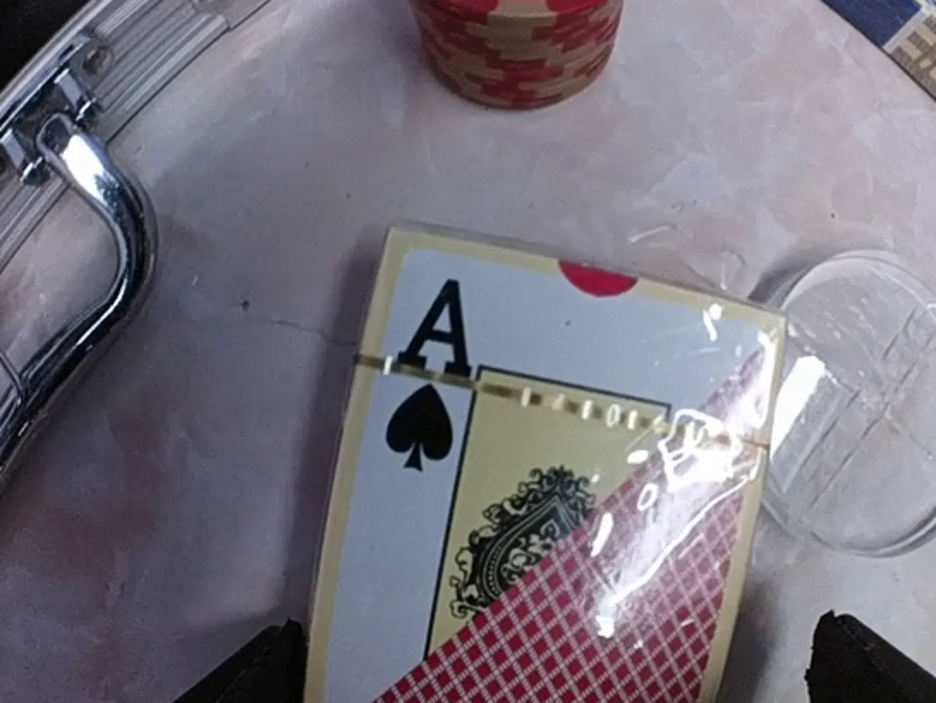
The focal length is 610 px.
For a straight-on approach to the red-backed card deck at (x=547, y=485), what lateral and vertical repositioning does the gripper need first? Reply in plain English.

Jog 0.1 inches to the left and 1.3 inches up.

What's the forward offset of the red-backed card deck at (x=547, y=485) from the fingertips along the tool axis? Reply in plain English.

0.3 inches forward.

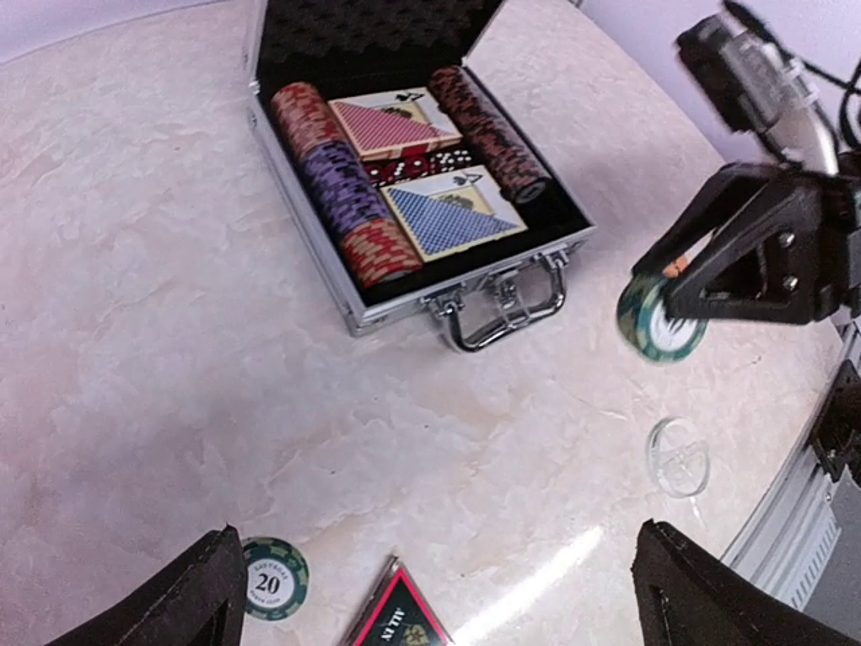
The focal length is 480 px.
For a straight-on approach to the green chip at (x=276, y=565), what lateral and vertical repositioning does the gripper need first? Reply in plain English.

Jog 3.1 inches to the left and 4.5 inches down.

What's the forward offset of the case handle at (x=518, y=316) from the fingertips along the tool axis? Reply in plain English.

8.9 inches forward.

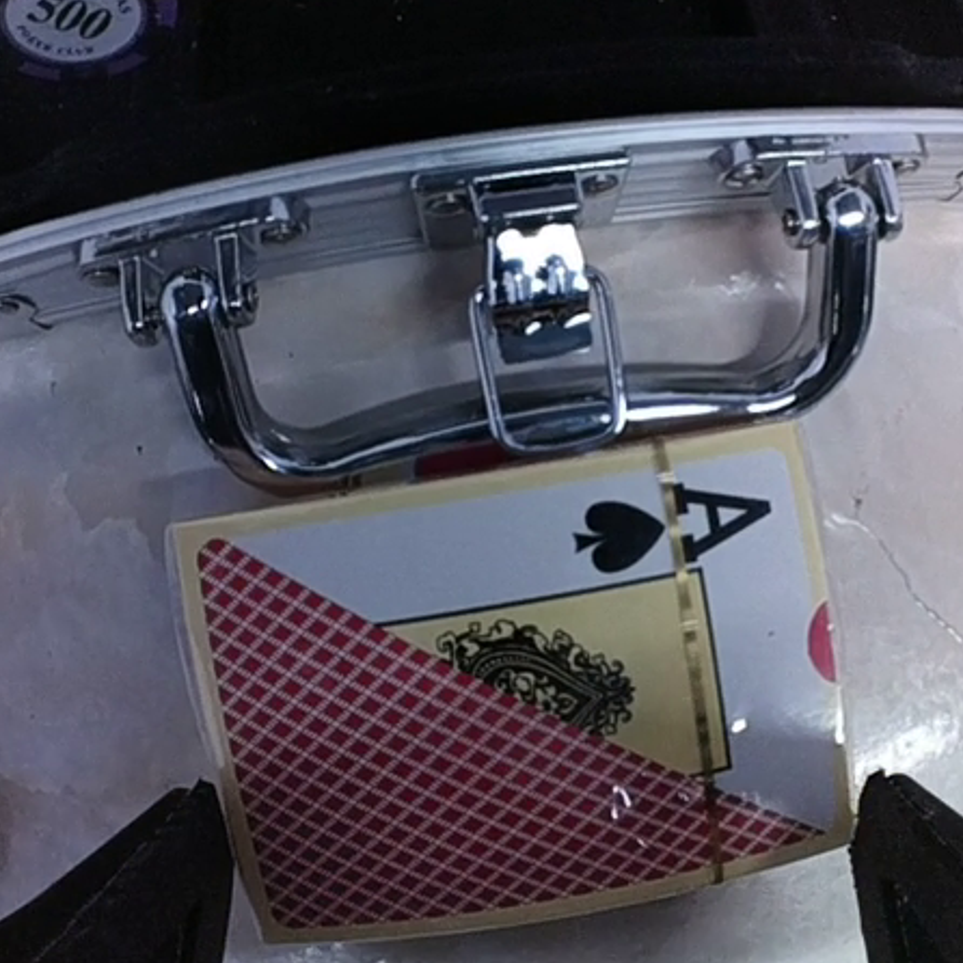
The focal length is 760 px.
For a straight-on approach to the case handle at (x=836, y=219), what lateral and vertical repositioning does the gripper need first? Reply in plain English.

Jog 1.7 inches to the right and 2.9 inches up.

What's the forward offset of the case handle at (x=836, y=219) from the fingertips along the tool axis? Reply in plain English.

1.7 inches forward.

